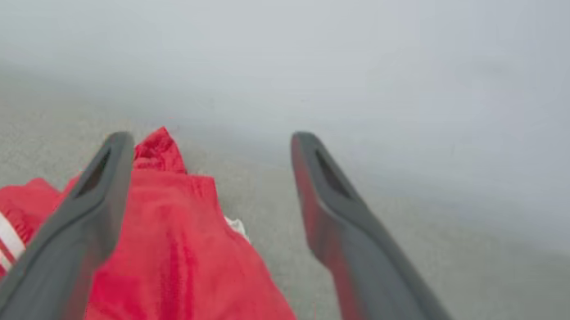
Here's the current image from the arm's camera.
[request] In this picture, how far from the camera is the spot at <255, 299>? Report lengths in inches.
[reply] 8.6in
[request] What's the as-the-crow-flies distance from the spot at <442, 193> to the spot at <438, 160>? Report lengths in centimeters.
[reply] 5.0cm
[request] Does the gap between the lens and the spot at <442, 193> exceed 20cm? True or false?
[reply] True
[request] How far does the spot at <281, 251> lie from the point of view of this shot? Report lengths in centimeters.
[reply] 29.4cm
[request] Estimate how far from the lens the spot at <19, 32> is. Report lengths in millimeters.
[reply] 470mm
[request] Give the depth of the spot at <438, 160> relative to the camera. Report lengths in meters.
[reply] 0.480m
